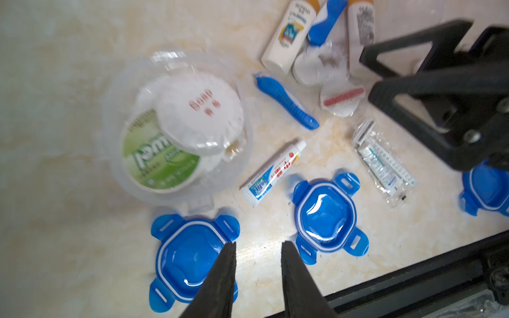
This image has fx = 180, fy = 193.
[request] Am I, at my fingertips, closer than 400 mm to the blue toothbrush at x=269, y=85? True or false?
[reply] True.
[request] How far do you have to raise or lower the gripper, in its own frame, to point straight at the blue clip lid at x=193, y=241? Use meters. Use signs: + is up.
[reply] -0.100
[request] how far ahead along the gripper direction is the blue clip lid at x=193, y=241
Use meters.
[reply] 0.085
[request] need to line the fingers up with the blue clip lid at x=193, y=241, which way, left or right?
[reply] left
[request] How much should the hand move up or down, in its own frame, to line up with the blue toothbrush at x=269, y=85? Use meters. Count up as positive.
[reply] 0.055
